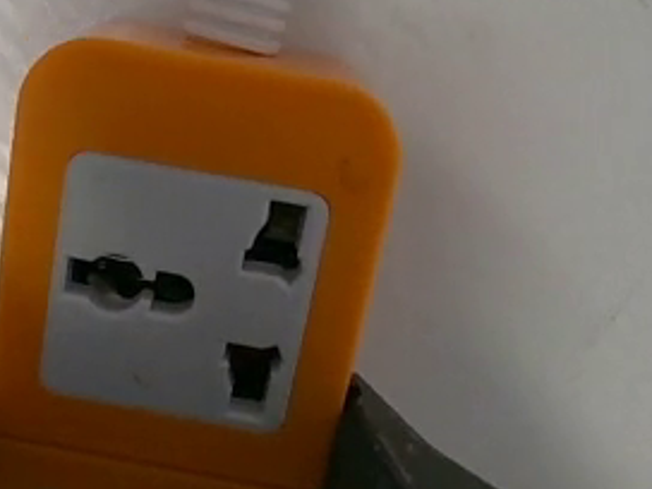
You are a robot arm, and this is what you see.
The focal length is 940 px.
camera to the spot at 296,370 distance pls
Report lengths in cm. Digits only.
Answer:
12.2
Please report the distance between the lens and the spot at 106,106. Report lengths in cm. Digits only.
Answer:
11.1
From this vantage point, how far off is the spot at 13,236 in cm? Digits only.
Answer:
11.4
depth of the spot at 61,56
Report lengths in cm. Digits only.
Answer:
11.0
